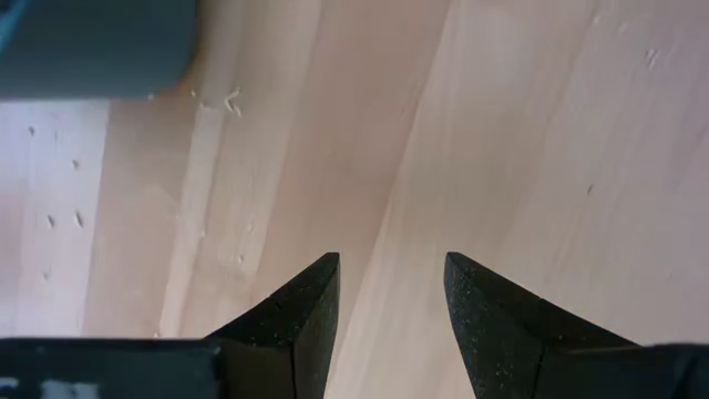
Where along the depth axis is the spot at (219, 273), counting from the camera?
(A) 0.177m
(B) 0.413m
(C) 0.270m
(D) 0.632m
(A) 0.177m
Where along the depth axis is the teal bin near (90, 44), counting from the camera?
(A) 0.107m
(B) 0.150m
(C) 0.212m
(A) 0.107m
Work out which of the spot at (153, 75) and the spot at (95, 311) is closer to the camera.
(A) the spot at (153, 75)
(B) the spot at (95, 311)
(A) the spot at (153, 75)
